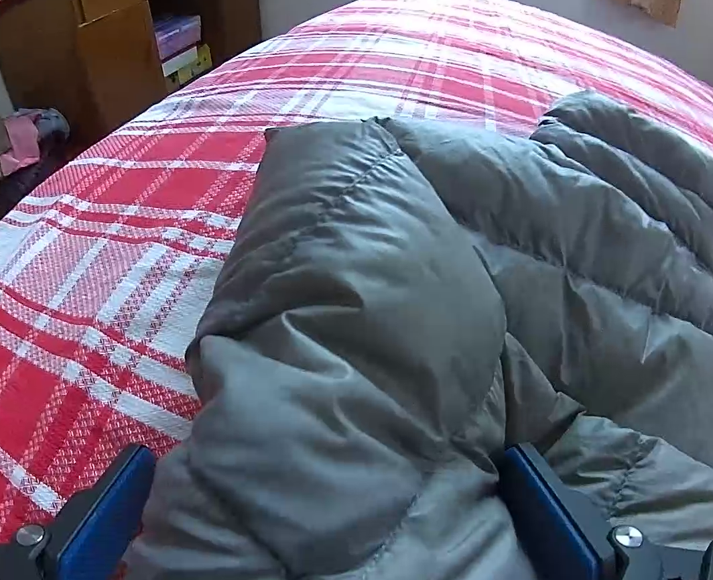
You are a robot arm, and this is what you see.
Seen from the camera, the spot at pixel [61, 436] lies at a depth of 10.7 centimeters.
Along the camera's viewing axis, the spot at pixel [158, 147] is 22.7 centimeters out.
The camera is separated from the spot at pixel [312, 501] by 6.7 centimeters.
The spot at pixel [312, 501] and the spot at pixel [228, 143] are 21.1 centimeters apart.
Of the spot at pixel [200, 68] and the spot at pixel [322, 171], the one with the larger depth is the spot at pixel [200, 68].
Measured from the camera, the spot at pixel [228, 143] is 22.4 centimeters away.
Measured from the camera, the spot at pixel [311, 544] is 6.4 centimeters away.
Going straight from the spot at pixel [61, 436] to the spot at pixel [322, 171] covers 12.0 centimeters.
